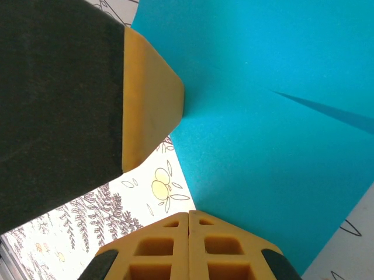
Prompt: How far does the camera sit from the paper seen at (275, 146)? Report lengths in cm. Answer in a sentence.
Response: The z-distance from the camera to the paper seen at (275, 146) is 7.2 cm.

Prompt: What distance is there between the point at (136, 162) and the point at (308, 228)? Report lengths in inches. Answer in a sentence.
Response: From the point at (136, 162) to the point at (308, 228) it is 2.2 in.

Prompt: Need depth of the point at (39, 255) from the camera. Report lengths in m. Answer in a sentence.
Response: The point at (39, 255) is at a depth of 0.216 m.

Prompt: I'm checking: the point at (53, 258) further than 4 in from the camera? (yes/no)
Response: Yes

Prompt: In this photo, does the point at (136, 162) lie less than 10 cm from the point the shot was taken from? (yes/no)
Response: Yes

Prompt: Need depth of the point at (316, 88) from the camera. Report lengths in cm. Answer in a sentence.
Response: From the lens, the point at (316, 88) is about 6.4 cm away.

